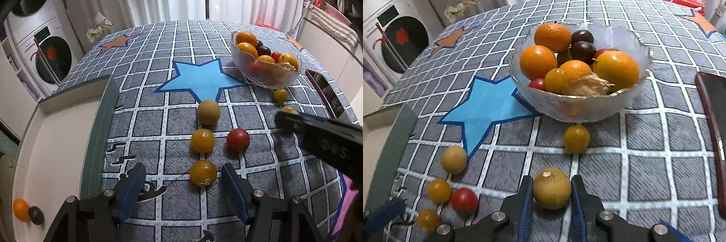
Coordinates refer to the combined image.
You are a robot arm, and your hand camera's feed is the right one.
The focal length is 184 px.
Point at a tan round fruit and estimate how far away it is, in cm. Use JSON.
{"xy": [551, 192], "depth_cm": 10.6}
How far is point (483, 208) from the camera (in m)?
0.134
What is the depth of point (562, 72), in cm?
13.3
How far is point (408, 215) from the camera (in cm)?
13.9
